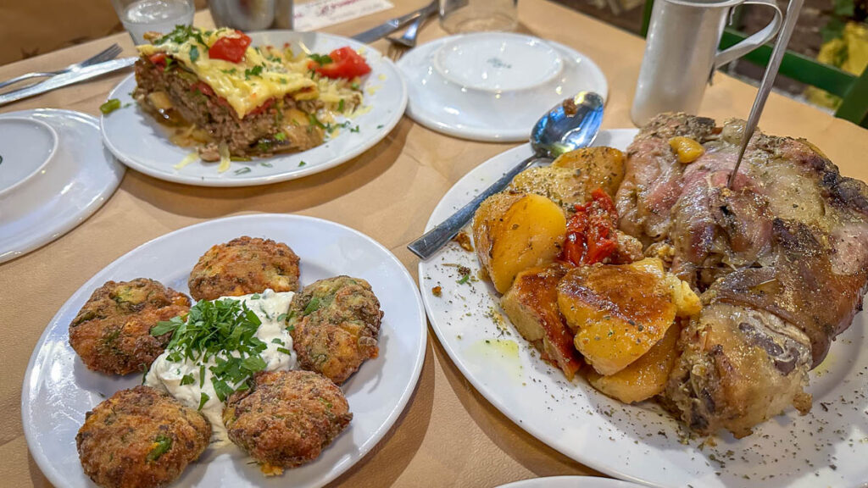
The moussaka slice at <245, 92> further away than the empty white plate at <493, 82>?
no
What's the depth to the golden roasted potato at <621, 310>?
34.2 centimetres
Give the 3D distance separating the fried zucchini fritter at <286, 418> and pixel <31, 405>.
14.1 centimetres
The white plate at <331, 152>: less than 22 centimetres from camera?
no
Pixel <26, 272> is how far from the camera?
43.9 centimetres
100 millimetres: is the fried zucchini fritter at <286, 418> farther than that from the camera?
yes
